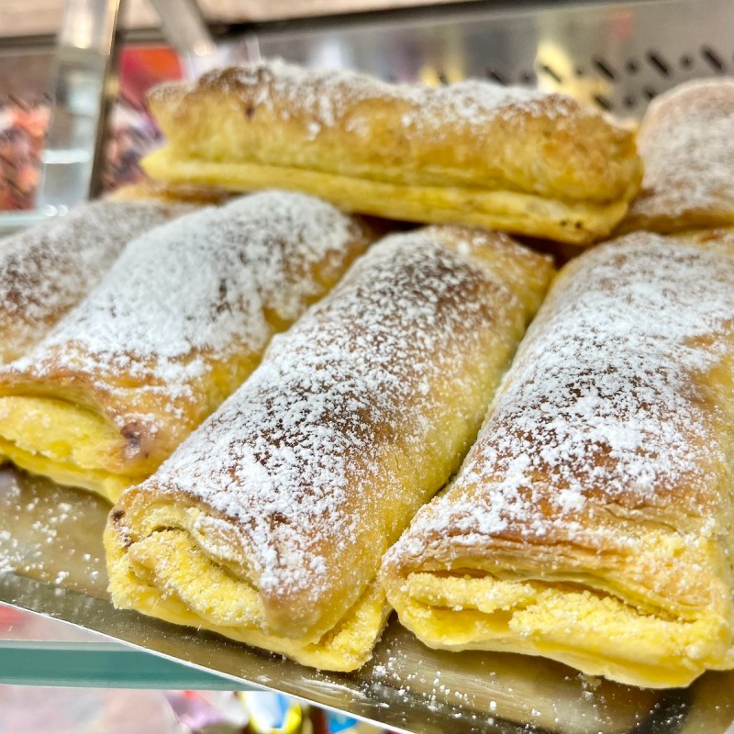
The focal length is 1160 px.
I'm wondering how far point (162,441) is from the puff pastry roll at (404,150). (in inches) Answer: 3.9
is point (74,415) more distant from the lens than the puff pastry roll at (404,150) Answer: No
Distance of point (347,435) from the lens (inches)? Answer: 9.0
I want to know how far point (437,261) is from the camera. (in inches) Answer: 10.8
Could you tell me how far apart point (74,415) and point (437,261) really are (inches)? Answer: 3.6
Point (162,441) is how far from the camera (inches)? Answer: 9.7
